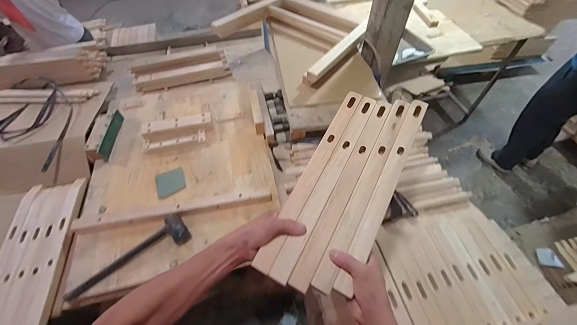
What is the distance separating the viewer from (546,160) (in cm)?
180.4

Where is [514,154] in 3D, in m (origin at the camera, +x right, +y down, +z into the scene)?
(1.518, -0.051, 1.738)

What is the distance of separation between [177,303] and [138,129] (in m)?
0.767

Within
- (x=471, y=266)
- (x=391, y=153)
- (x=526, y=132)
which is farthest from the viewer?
(x=526, y=132)

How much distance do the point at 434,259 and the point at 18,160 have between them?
4.313 feet

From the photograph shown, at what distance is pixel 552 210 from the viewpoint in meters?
1.610

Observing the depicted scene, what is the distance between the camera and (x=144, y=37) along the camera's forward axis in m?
2.242

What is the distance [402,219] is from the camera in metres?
0.696

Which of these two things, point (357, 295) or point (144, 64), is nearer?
point (357, 295)

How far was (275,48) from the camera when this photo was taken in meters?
1.015

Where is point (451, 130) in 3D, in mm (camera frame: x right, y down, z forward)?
(1282, -255, 2040)

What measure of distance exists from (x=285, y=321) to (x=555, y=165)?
2.068 meters

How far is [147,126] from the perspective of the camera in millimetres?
948

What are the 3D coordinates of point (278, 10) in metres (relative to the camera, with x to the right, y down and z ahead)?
(-0.044, -0.662, 1.126)

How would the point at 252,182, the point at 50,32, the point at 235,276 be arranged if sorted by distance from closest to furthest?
1. the point at 252,182
2. the point at 235,276
3. the point at 50,32

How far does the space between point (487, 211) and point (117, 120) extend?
216.1 cm

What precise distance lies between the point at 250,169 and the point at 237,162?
0.178 feet

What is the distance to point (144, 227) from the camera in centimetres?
75.6

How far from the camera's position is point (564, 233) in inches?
52.49

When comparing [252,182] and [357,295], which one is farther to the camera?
[252,182]

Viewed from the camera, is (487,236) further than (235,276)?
No

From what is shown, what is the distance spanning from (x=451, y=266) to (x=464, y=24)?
1740mm

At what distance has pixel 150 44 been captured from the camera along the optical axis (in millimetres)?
1350
